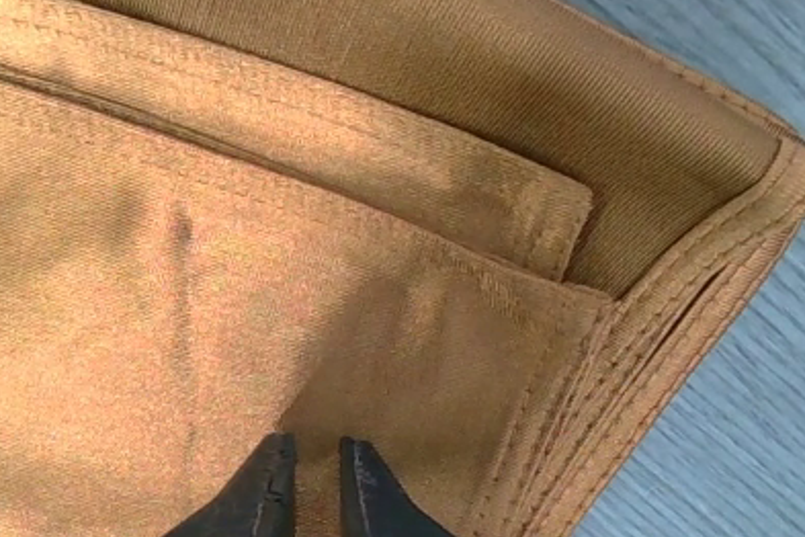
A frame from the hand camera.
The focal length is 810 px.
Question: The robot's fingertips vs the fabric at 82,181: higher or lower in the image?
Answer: lower

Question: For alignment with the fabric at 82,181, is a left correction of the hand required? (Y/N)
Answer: Y

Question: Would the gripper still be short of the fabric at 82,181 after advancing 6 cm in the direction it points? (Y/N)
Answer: N

